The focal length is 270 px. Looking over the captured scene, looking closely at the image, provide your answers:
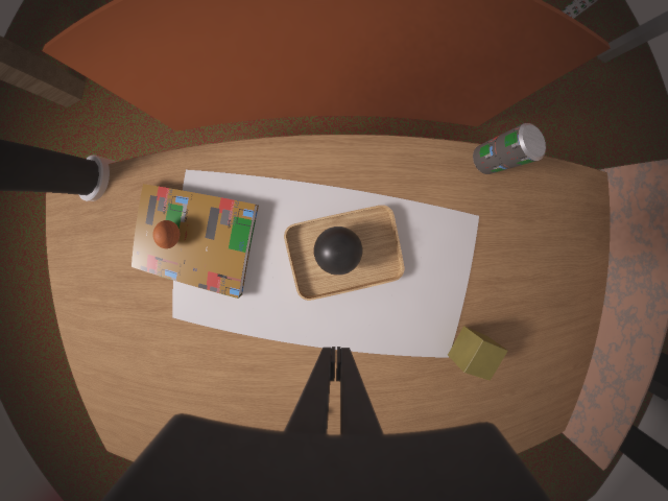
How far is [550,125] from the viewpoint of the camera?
1.078 m

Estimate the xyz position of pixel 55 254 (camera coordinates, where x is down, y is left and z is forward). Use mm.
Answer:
(8, 634, 386)

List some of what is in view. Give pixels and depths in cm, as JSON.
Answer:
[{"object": "tray", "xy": [373, 264], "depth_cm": 40.7}, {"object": "ball", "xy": [337, 251], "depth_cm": 33.6}, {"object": "block", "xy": [477, 354], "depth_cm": 35.9}, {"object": "can", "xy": [510, 149], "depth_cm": 29.6}, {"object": "book", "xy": [200, 240], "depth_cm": 37.5}]

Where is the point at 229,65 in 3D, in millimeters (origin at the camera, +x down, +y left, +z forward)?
(-520, 294, 600)

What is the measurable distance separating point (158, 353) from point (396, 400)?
17.84 inches

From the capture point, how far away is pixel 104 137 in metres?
1.001

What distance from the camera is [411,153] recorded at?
15.67 inches

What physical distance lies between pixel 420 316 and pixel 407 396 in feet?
0.521

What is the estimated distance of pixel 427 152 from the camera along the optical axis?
399 millimetres

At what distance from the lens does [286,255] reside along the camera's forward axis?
404mm

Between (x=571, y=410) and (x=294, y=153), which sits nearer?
(x=294, y=153)

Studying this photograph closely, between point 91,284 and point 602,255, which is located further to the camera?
point 602,255

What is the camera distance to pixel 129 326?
407 millimetres

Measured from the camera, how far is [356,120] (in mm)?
1053

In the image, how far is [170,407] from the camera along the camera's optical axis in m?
0.424

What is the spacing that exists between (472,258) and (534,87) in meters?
0.734

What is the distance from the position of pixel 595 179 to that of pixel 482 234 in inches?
15.46

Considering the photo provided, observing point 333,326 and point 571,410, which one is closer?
point 333,326
